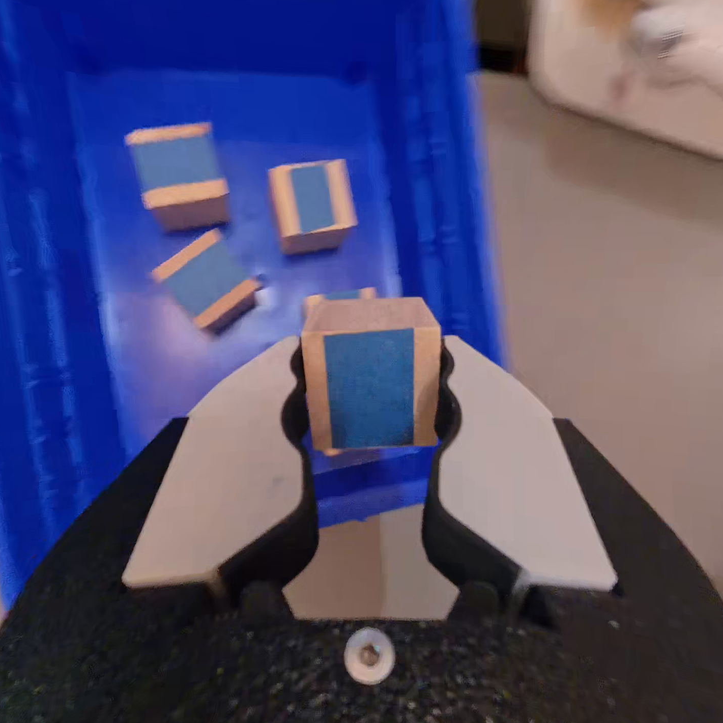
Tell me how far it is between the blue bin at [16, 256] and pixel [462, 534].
approximately 0.207 m

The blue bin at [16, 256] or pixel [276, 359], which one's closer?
pixel [276, 359]

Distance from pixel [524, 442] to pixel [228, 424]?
approximately 0.063 m

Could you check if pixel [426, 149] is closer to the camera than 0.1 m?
no

